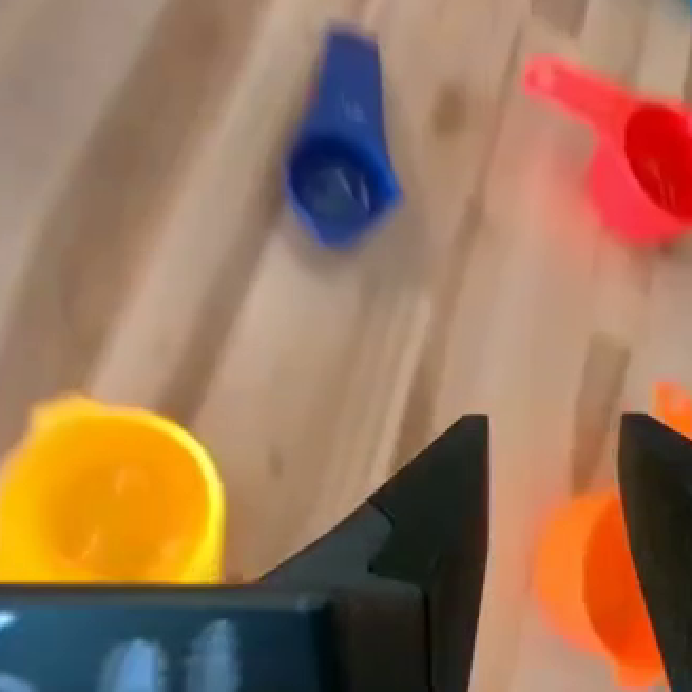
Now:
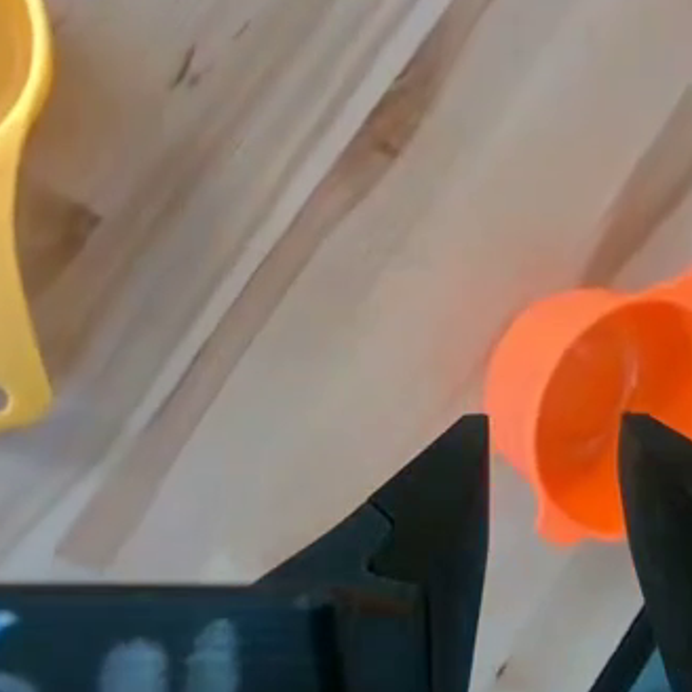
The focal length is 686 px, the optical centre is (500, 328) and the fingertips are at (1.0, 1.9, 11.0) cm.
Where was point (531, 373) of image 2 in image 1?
[568, 570]
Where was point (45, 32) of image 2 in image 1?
[217, 484]
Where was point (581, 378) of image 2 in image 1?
[605, 567]
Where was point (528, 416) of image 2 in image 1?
[581, 605]
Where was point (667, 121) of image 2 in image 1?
[585, 364]
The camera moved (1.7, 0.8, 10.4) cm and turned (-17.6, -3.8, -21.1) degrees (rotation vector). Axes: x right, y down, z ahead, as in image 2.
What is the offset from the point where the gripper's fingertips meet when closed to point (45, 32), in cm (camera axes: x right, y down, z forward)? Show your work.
In image 1: (217, 484)
Lens distortion: small
Corrected for the turn = (217, 484) rotated by (17.6, 3.8, 21.1) degrees = (270, 173)
Shift in x = 270 − 45 = 225 px
Pixels from centre = 270 − 500 = -230 px
Depth = (focal length × move right − pixels from centre × move ahead) ÷ shift = (686 × 1.7 − (-230) × 10.4) ÷ 225 = (1166.2 − (-2392)) ÷ 225 = 3558.2 ÷ 225 = 15.8 cm
Right of the camera = (x − centre x) × depth ÷ focal length = (45 − 500) × 15.8 ÷ 686 = -10.5 cm
Down from the camera = (y − centre y) × depth ÷ focal length = (32 − 328) × 15.8 ÷ 686 = -6.8 cm
From the fingertips = (right, down, depth) − fingertips = (-10.5, -6.8, 15.8) − (1.0, 1.9, 11.0) = (-11.5, -8.7, 4.8) cm
Between the fingers? no
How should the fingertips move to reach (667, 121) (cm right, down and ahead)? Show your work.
In image 1: (585, 364)
Lens distortion: small
Corrected for the turn = (585, 364) rotated by (17.6, 3.8, 21.1) degrees = (654, 192)
Shift in y = 192 − 121 = 71 px
Pixels from centre = 192 − 328 = -136 px
Depth = (focal length × move down − pixels from centre × move ahead) ÷ shift = (686 × 0.8 − (-136) × 10.4) ÷ 71 = (548.8 − (-1414.4)) ÷ 71 = 1963.2 ÷ 71 = 27.7 cm
Right of the camera = (x − centre x) × depth ÷ focal length = (667 − 500) × 27.7 ÷ 686 = 6.7 cm
Down from the camera = (y − centre y) × depth ÷ focal length = (121 − 328) × 27.7 ÷ 686 = -8.4 cm
From the fingertips = (right, down, depth) − fingertips = (6.7, -8.4, 27.7) − (1.0, 1.9, 11.0) = (5.7, -10.3, 16.7) cm
Between the fingers? no
